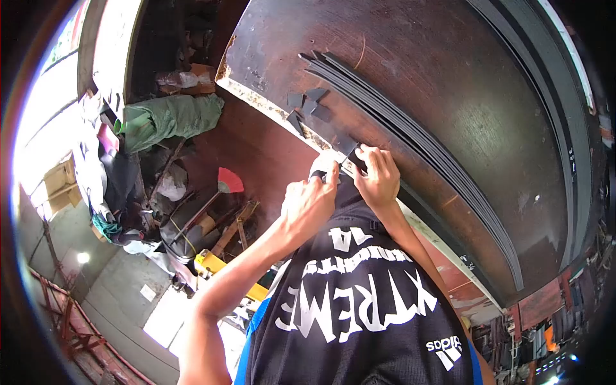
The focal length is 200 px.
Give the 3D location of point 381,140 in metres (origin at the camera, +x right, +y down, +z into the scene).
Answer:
(0.126, -0.105, 0.375)

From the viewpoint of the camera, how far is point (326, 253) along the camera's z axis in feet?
1.05

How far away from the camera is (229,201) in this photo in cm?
176.6

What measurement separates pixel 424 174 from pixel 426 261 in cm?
18.2

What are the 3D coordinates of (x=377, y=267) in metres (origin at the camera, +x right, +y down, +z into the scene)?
(0.082, 0.105, 0.257)

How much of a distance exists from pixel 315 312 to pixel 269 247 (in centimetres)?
11.8

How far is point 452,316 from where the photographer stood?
0.19 m

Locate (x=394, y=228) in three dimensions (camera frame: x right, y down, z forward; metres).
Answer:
(0.148, 0.069, 0.363)

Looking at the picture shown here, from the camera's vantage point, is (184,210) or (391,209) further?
(184,210)

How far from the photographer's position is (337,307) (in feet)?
0.70

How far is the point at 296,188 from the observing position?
304 mm

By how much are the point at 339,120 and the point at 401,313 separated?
35.0 cm

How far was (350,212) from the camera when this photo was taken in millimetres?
440

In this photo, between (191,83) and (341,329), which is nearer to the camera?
(341,329)

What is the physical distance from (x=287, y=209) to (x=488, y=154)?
0.43m

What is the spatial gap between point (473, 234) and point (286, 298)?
0.53 meters

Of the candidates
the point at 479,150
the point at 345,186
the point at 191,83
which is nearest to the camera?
the point at 479,150

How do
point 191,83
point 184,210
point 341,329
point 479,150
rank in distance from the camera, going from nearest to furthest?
point 341,329 < point 479,150 < point 191,83 < point 184,210

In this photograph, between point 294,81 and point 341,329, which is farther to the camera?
point 294,81

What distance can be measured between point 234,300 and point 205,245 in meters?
1.34

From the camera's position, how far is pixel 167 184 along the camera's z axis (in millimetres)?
1803

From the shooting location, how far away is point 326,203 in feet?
0.97

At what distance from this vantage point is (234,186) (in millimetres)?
1640
